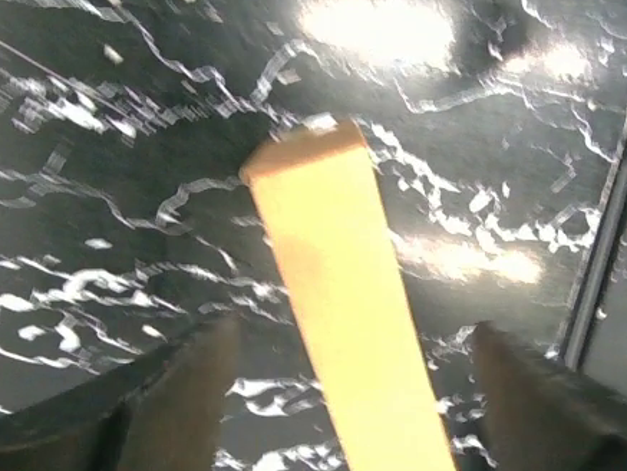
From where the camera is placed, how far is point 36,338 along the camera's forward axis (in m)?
0.339

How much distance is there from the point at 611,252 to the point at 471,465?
176 mm

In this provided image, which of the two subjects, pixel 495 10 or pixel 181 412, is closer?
pixel 181 412

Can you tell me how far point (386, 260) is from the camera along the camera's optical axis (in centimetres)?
23.4

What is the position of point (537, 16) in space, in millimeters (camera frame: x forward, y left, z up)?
(299, -122, 119)

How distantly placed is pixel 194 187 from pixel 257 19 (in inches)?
3.75

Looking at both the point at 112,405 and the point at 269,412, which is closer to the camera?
the point at 112,405

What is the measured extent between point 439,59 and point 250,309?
0.590ft

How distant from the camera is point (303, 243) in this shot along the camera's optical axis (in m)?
0.231

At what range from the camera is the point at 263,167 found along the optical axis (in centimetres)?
23.4

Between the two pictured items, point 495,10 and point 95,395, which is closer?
point 95,395

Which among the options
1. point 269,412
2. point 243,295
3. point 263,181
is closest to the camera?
point 263,181

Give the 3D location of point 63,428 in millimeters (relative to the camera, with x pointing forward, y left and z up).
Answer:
(76, 33, -26)

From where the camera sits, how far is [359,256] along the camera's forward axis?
0.233 metres

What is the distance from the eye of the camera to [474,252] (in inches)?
13.20

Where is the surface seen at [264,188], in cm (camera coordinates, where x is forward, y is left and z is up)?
(22.5, 1.9, 1.8)

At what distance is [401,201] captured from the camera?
32.5 centimetres

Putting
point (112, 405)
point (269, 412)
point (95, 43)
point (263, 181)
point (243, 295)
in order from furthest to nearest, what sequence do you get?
point (269, 412) → point (243, 295) → point (95, 43) → point (263, 181) → point (112, 405)

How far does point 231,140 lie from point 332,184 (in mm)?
106

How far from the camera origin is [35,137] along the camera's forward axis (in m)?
0.307

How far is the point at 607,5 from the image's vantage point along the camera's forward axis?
0.979 feet

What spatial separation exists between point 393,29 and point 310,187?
12.5 cm

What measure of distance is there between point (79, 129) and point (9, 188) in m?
0.051
